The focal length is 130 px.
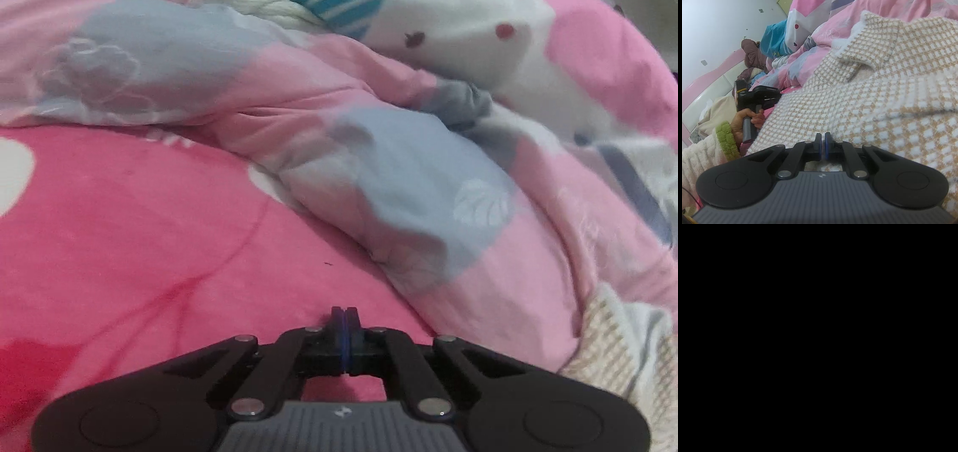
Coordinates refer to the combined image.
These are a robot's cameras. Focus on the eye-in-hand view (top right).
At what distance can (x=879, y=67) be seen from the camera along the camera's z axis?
171mm

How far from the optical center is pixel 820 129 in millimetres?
164

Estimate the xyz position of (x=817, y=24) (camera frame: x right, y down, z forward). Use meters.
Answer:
(-0.021, -0.312, 0.405)

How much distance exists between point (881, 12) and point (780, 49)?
1.823 feet

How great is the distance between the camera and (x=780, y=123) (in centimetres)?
23.0

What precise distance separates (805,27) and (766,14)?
185.0 cm

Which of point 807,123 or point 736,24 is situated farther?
point 736,24

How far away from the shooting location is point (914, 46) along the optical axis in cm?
12.6

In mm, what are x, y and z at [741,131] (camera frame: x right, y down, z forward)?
(-214, 61, 287)

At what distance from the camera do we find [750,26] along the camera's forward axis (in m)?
1.322

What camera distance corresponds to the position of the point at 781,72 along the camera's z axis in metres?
0.533

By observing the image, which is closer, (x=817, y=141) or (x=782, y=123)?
(x=817, y=141)

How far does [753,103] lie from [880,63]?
1.091 ft

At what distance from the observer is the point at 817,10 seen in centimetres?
36.1

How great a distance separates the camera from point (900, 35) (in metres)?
0.142

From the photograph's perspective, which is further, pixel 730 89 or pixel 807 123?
pixel 730 89

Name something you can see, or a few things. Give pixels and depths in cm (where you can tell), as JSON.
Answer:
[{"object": "beige-and-white checked knit sweater", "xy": [880, 96]}, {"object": "green cuff", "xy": [725, 137]}, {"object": "turquoise cloth", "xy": [773, 41], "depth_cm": 61.8}, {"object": "pink-and-cream headboard", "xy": [711, 89]}]

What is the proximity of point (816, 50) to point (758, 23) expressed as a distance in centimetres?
179.1
